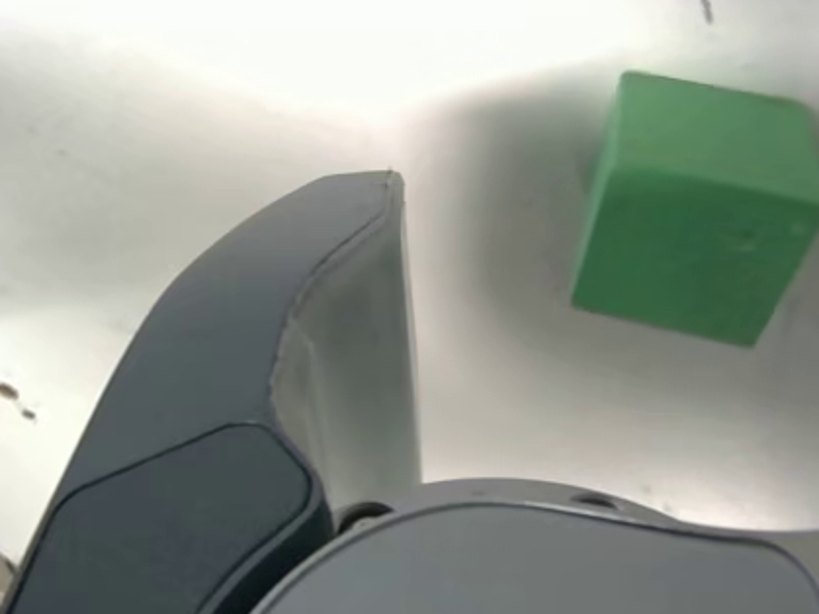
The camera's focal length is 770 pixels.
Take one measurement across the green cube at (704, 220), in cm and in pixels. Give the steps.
Real size ≈ 5.3 cm
Endpoints: (679, 330), (735, 90)
Size in the image = √((735 − 679)² + (330 − 90)²) = 246 px
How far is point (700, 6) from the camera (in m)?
0.160
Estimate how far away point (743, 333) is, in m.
0.158
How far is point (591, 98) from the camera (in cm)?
18.0
